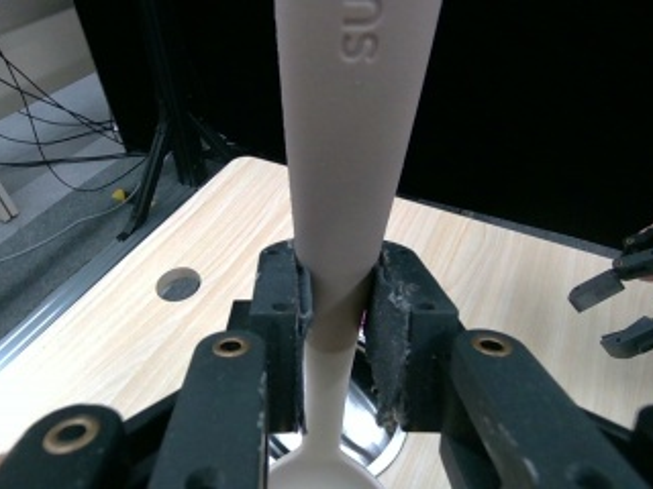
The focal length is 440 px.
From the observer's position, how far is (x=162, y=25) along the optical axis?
1256 mm

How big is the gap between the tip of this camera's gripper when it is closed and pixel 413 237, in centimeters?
44.4

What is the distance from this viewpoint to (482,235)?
550 millimetres

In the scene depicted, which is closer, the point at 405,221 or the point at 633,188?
the point at 405,221

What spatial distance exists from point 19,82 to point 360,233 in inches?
71.26

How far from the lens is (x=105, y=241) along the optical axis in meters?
1.489

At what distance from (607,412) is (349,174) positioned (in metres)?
0.435

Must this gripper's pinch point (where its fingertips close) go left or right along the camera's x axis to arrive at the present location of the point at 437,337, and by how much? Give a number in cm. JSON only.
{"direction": "right", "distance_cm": 1.7}

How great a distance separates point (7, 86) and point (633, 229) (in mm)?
1970

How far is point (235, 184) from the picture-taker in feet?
2.033

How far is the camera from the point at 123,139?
1560mm

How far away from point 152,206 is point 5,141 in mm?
901

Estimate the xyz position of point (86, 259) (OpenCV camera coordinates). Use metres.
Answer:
(-0.801, 0.051, 1.425)

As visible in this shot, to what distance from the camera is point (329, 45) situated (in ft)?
0.188

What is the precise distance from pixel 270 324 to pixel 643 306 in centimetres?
53.0

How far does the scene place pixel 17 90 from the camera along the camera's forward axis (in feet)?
4.753

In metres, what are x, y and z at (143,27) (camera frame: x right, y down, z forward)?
(-0.533, -0.634, 1.252)

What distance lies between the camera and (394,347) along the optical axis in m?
0.083

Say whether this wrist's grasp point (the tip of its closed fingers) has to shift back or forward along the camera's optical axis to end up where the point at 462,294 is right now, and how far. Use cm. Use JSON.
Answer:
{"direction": "forward", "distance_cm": 37.5}

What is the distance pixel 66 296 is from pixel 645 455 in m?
1.493

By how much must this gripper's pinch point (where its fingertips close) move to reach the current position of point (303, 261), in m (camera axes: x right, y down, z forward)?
(-0.007, -0.004, -0.020)

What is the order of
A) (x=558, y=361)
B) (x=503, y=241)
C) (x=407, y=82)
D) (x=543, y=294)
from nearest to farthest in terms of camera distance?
(x=407, y=82) < (x=558, y=361) < (x=543, y=294) < (x=503, y=241)

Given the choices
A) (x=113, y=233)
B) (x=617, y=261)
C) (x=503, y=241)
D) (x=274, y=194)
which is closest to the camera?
(x=617, y=261)

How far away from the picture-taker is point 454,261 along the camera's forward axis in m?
0.521

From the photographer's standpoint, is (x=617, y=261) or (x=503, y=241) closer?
(x=617, y=261)

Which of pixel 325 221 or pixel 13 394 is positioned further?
pixel 13 394

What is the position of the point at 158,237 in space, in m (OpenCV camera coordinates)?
(-0.210, -0.009, 0.539)
